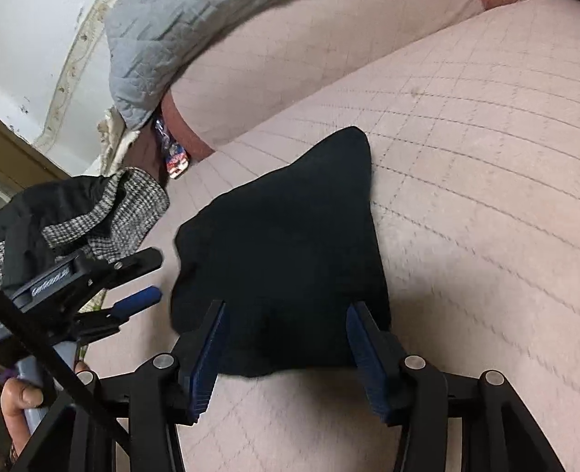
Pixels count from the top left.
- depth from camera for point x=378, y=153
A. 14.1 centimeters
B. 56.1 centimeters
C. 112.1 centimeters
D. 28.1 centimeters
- D
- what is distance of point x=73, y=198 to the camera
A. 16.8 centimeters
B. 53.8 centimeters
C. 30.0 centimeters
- B
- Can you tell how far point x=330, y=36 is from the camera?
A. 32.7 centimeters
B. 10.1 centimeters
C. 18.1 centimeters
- A
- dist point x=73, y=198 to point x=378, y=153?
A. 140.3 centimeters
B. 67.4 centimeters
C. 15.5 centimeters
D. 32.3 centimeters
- B
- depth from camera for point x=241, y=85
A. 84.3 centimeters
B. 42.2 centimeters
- B
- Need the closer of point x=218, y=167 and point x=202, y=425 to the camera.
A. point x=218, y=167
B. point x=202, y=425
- B
